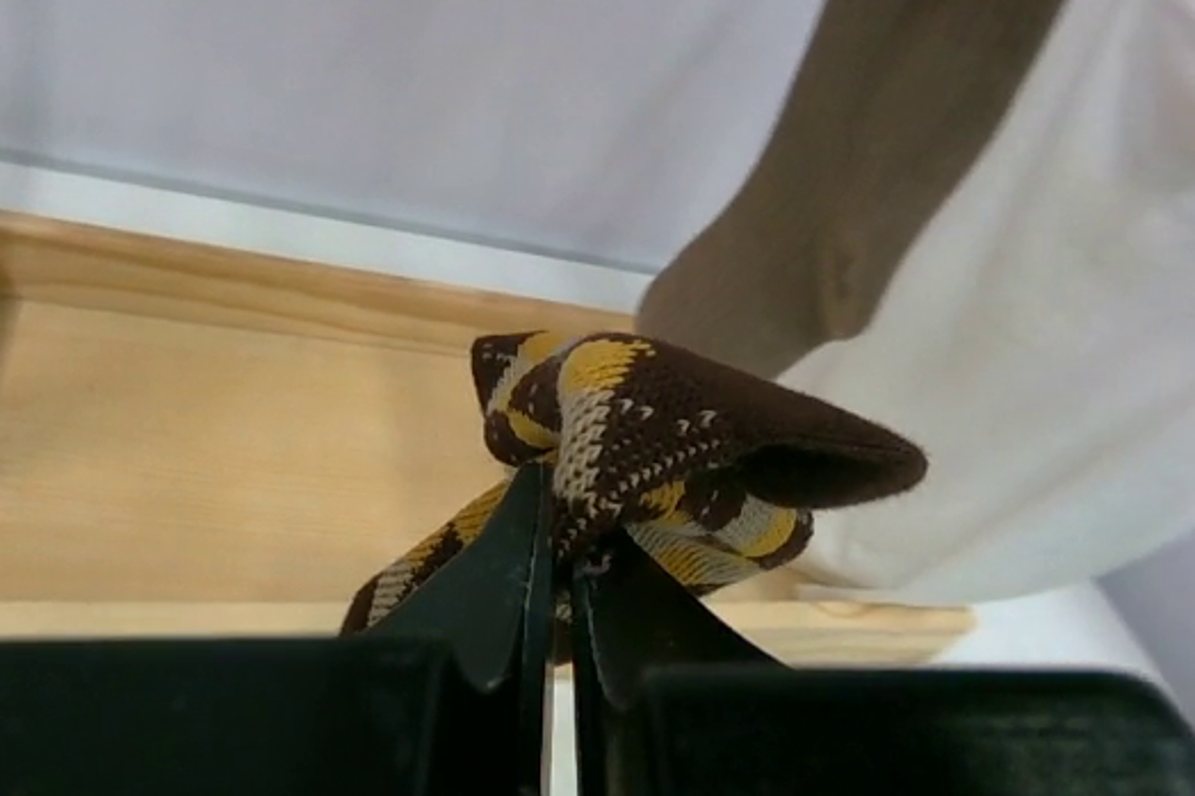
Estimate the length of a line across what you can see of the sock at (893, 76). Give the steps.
Real size ≈ 7.1 cm
Opposite edges: (814, 33), (992, 131)
Apparent size = √((992 - 814)² + (131 - 33)²) = 203 px
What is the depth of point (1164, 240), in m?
0.415
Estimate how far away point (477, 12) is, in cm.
58.5
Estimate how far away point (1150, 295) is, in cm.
41.5
